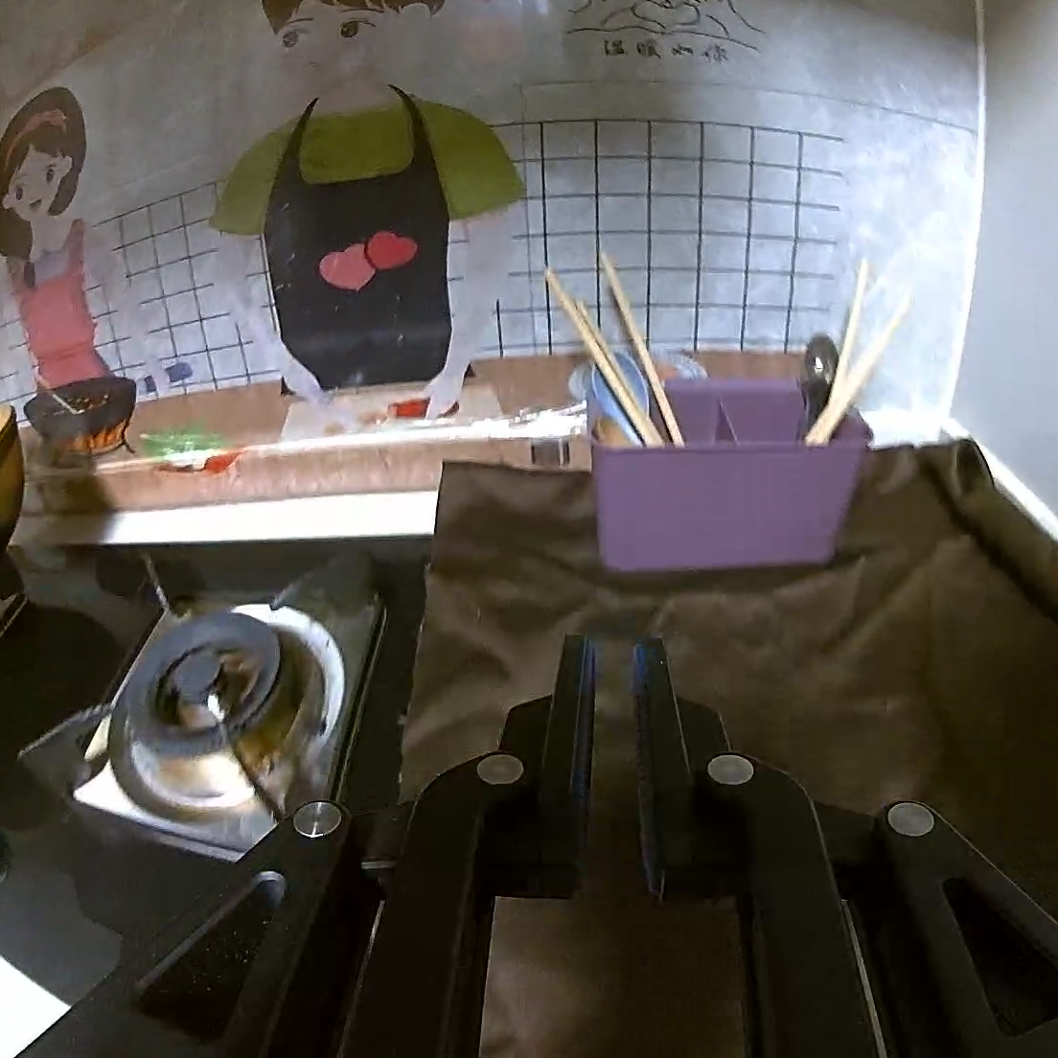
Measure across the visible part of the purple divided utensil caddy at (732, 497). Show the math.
Real size: about 13.6 cm
Edge pixels: (729, 380), (735, 567)
Size in pixels = sqrt((735 - 729)^2 + (567 - 380)^2) = 187 px
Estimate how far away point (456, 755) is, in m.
0.278
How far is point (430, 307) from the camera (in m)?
0.450
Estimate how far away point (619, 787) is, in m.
0.270
